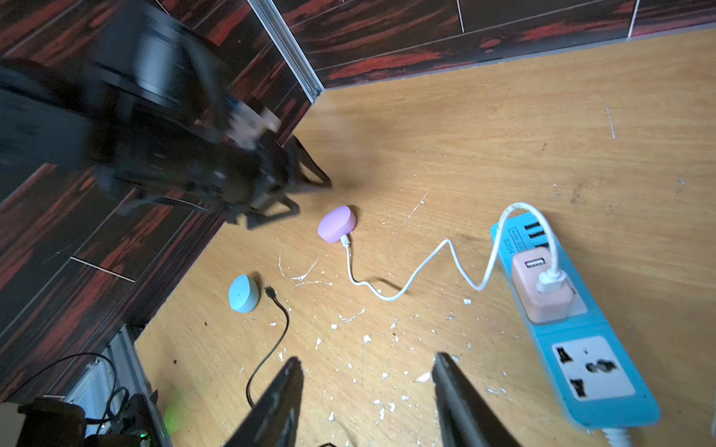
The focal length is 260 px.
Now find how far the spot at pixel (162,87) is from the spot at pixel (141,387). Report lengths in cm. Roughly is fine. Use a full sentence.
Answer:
The spot at pixel (141,387) and the spot at pixel (162,87) are 48 cm apart.
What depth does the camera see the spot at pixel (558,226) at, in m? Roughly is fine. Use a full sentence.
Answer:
The distance between the lens and the spot at pixel (558,226) is 0.26 m.
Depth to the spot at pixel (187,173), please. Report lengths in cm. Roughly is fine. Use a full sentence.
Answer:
The distance between the lens and the spot at pixel (187,173) is 21 cm.
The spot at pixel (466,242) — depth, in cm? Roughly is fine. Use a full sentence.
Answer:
Seen from the camera, the spot at pixel (466,242) lies at a depth of 30 cm.
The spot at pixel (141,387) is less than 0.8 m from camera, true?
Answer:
Yep
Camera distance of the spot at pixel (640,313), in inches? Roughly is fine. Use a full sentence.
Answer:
The depth of the spot at pixel (640,313) is 8 in.
